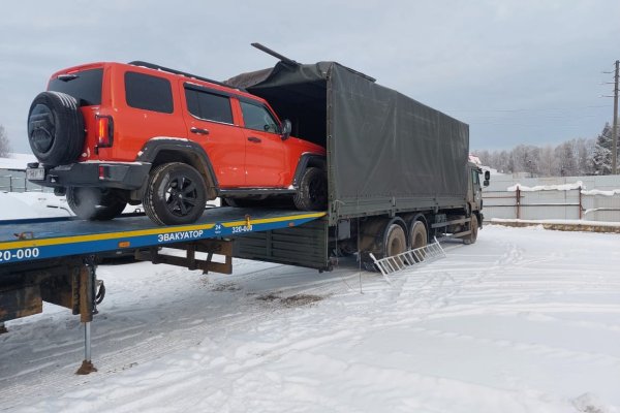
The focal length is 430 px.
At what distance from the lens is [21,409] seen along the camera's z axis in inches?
130

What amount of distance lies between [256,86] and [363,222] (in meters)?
3.22

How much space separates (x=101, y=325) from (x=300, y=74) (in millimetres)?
4522

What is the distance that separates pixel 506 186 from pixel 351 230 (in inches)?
682

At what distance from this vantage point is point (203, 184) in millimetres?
4887

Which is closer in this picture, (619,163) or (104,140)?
(104,140)

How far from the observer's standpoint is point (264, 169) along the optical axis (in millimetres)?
5895

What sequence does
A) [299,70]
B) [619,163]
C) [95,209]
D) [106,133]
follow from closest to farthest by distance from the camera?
[106,133] < [95,209] < [299,70] < [619,163]

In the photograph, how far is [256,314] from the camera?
584cm

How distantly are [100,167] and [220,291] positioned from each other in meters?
3.67

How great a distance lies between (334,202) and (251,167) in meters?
1.49

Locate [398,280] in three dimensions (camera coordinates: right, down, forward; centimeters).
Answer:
(159, 133, 777)

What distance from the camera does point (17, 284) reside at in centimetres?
366

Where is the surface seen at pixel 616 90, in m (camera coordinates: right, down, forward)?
(21.56, -8.18, 30.33)

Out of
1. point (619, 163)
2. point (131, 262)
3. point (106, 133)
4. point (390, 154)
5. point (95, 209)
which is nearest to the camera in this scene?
point (106, 133)

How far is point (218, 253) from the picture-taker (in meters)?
5.34

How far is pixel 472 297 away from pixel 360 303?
1673 mm

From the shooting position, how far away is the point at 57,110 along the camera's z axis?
407 cm

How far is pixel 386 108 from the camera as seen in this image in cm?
795

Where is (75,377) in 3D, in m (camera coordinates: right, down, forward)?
(-2.11, 1.54, 3.89)

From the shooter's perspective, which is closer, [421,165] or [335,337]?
[335,337]

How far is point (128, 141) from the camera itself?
424 cm

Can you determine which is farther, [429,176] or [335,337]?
[429,176]
